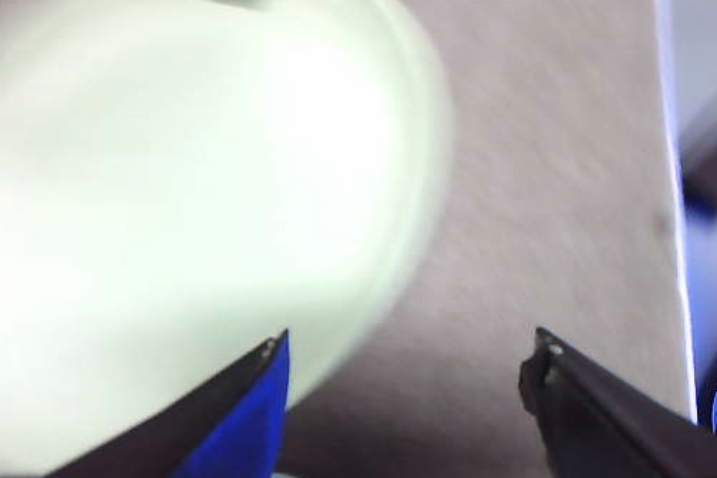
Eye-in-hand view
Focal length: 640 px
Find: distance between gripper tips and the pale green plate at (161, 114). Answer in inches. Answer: 7.8
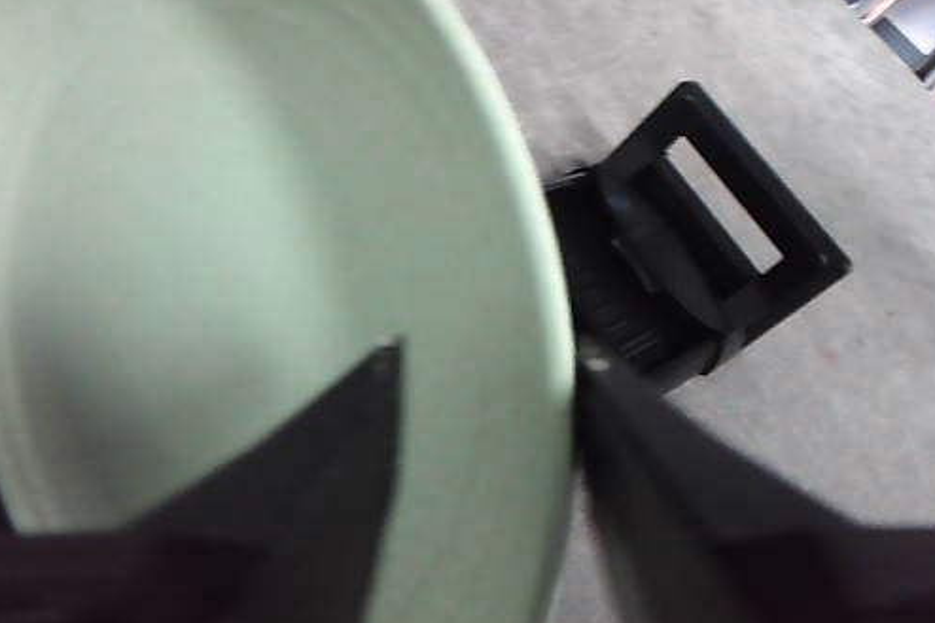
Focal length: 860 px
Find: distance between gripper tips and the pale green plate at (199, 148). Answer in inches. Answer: 4.0
